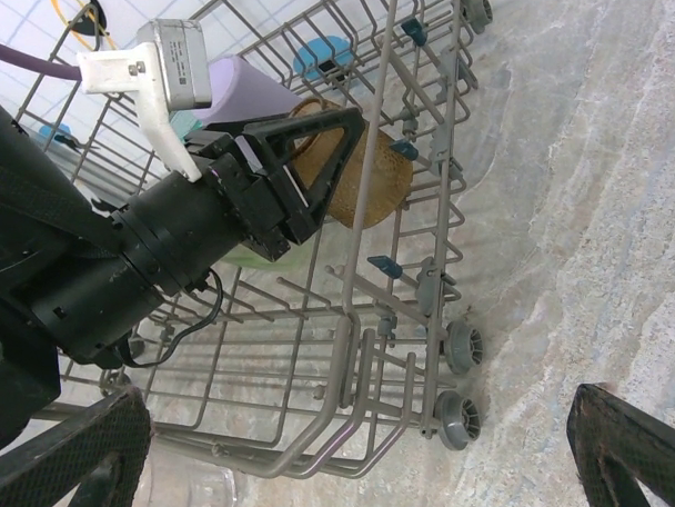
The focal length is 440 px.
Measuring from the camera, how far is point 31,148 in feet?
0.610

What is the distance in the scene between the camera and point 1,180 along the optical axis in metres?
0.173

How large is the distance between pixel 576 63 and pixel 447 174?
173mm

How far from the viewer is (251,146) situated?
0.761 ft

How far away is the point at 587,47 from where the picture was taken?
35.3 cm

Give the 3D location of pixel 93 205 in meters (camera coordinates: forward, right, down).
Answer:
(0.889, -0.496, -0.098)

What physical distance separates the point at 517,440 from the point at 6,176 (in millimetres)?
299

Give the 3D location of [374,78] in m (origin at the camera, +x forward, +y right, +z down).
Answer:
(0.524, 0.045, -0.212)

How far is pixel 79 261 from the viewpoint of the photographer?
21.3 centimetres

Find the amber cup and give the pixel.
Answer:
(376,182)

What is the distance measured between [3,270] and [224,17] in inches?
17.84

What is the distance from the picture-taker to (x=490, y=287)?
31.9cm

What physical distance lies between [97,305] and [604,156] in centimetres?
33.8

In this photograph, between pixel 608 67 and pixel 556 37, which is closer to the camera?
pixel 608 67

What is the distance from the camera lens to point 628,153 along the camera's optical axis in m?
0.295

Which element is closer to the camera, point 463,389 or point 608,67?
point 463,389

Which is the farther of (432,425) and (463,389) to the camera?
(463,389)

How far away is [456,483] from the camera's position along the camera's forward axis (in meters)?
0.277
